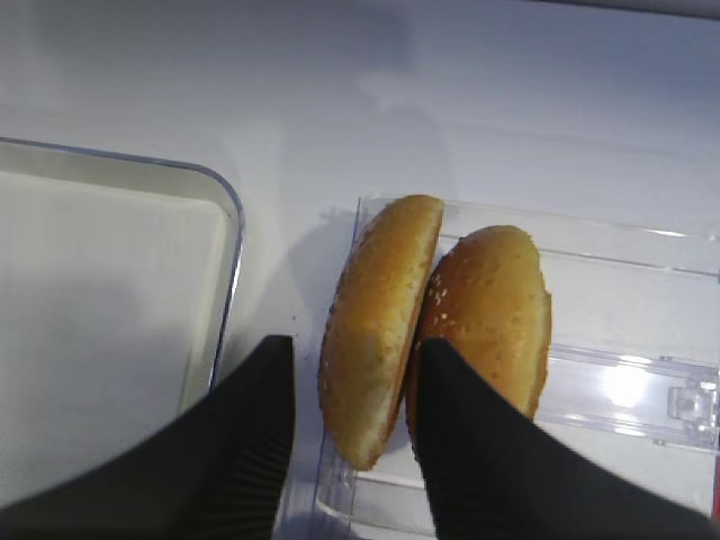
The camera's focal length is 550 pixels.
[request] What's the distance from my viewpoint to pixel (105, 199)? Reply in plain English.
[reply] Approximately 27.3 cm.
[request] quick q: pixel (215, 518) farther from cam than pixel (54, 102)? (Y/N)
[reply] N.
[request] What's the depth of pixel (179, 195) in this frame? Reply in plain English.
[reply] Roughly 27.0 cm from the viewpoint.
[request] In this picture, how far from the camera is pixel (468, 46)? Reply in plain English.
[reply] That's 27.8 cm.
[request] Estimate how far from the lens pixel (542, 101) is. Reply in plain English.
[reply] 27.1 cm, roughly.
[request] What is the direct line distance between pixel (468, 46) and pixel (105, 199)? Reply in plain English.
[reply] Around 19.6 cm.
